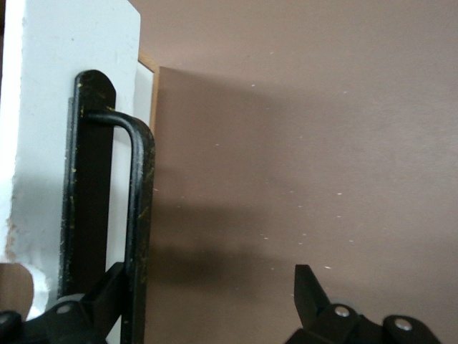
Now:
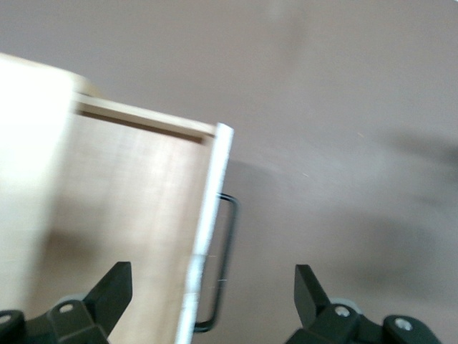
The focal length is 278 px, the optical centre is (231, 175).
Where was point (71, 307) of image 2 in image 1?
on the gripper
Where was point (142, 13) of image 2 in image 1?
out of view
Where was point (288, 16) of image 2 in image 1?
out of view
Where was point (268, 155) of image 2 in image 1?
[421, 66]
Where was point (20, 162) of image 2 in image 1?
out of view
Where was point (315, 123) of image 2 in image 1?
out of view
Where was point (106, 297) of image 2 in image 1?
on the gripper
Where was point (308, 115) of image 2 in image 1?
out of view
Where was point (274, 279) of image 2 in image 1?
out of view
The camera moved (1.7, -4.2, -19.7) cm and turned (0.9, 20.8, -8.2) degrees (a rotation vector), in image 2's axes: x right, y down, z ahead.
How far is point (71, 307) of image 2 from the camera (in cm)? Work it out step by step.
Match in image 1: it moves with the camera, so can't triangulate
Depth: about 10.7 cm
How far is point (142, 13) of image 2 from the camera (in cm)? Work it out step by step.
Match in image 1: out of view, so can't triangulate
Depth: about 47.2 cm
